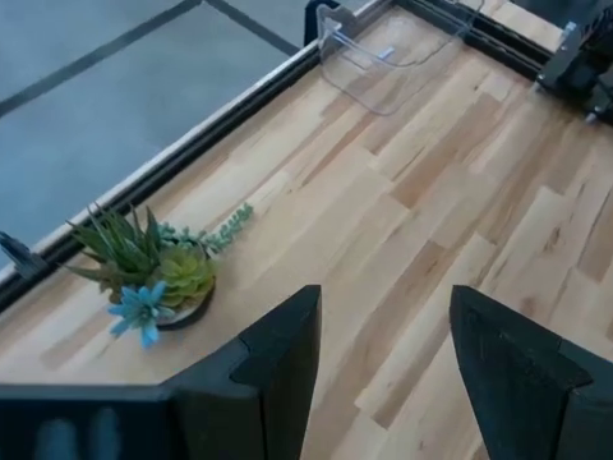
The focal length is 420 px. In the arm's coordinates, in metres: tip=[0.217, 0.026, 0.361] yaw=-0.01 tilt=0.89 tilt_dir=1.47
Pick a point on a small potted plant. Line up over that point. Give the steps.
Small potted plant: at (156, 270)
Spot straight below the gripper: (323, 435)
Gap right in the image ≈ -0.175 m
Gap up in the image ≈ 0.138 m
Image right, in the arm's axes = (cos(yaw), sin(yaw)) = (cos(-0.01), sin(-0.01)) = (1.000, -0.010)
Image up, in the arm's axes = (-sin(yaw), cos(yaw)) = (0.010, 1.000)
Move = gap right × image right + gap up × image up = -0.175 × (1.000, -0.010) + 0.138 × (0.010, 1.000) = (-0.174, 0.140) m
New position = tip + move = (0.217, 0.026) + (-0.174, 0.140) = (0.043, 0.166) m
Distance to move = √((-0.174)² + 0.140²) = 0.223 m
Lined up already (within 0.02 m)? 0.223 ≥ 0.02, so no
